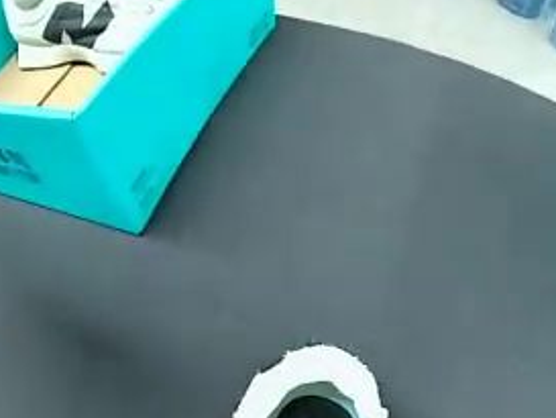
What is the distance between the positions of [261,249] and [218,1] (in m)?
0.214

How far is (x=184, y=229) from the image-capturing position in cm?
33.9

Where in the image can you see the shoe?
[310,353]

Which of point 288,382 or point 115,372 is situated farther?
point 115,372

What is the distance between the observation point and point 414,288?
1.000ft

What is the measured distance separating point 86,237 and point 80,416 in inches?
5.84

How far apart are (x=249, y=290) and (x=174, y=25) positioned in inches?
8.00

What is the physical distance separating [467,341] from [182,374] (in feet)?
0.686

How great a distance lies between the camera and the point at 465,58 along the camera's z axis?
5.459 ft

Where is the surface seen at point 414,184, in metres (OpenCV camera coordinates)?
(0.116, -0.024, 0.355)

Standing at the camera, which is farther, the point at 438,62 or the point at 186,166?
the point at 438,62

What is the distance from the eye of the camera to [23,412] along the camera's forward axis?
0.866ft

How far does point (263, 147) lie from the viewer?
380 millimetres

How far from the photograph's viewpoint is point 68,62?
0.467m

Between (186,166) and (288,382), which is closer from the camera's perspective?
(288,382)

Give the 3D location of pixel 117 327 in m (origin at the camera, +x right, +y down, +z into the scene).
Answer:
(-0.123, 0.084, 0.298)

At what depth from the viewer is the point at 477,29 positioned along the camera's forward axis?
179.4 centimetres

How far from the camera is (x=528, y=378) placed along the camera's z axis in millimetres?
263
